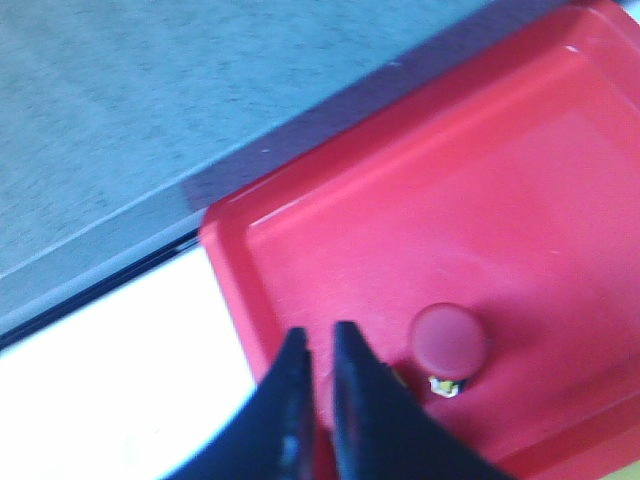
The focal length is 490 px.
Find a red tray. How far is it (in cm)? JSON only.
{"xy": [560, 161], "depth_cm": 33.1}
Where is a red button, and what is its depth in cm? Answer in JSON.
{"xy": [450, 339], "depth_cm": 24.1}
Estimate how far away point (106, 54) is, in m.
0.357
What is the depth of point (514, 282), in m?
0.313
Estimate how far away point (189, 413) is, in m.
0.349
